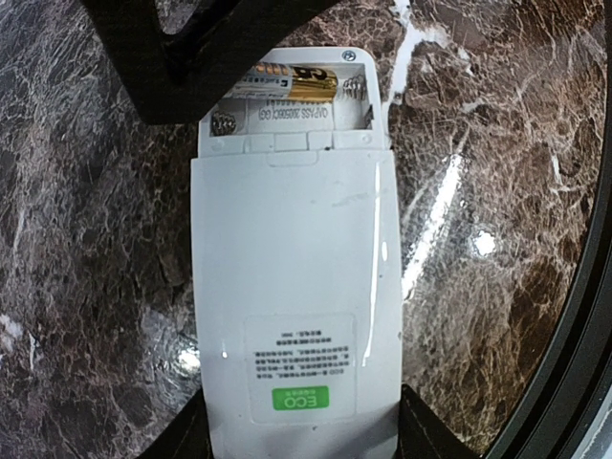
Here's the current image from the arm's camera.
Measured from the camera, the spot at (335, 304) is 8cm away.
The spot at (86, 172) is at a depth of 10cm.
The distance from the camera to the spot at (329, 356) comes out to 8cm.
